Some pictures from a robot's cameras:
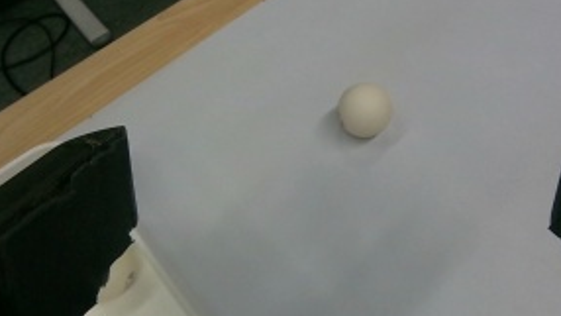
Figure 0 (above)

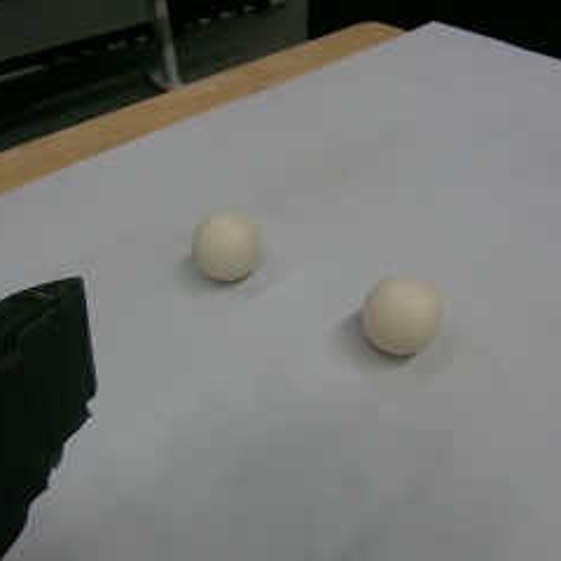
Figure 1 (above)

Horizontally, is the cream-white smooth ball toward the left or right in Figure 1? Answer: right
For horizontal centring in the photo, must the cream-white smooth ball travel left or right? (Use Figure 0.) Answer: left
